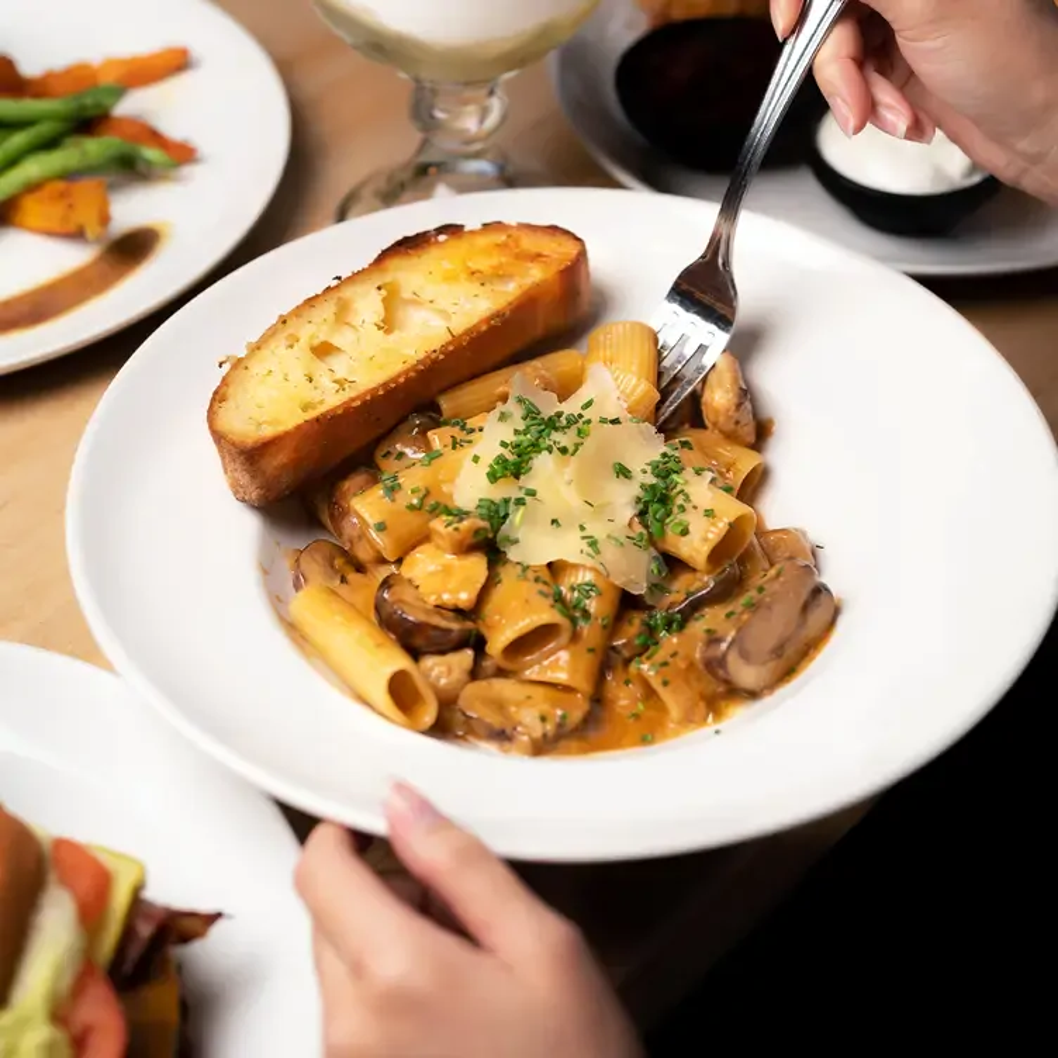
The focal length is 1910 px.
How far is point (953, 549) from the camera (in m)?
0.51
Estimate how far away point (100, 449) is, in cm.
52.5
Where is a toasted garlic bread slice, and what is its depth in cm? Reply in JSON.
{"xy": [389, 348], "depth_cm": 56.7}
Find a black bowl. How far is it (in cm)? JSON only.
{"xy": [711, 93], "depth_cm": 67.6}
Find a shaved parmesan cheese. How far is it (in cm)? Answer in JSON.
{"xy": [567, 477], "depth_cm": 52.3}
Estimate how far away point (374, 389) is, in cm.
54.9
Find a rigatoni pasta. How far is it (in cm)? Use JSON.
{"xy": [585, 576], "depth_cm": 51.9}
